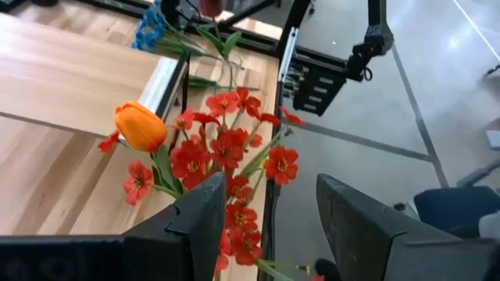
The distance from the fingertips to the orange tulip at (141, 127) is 13.3 cm.
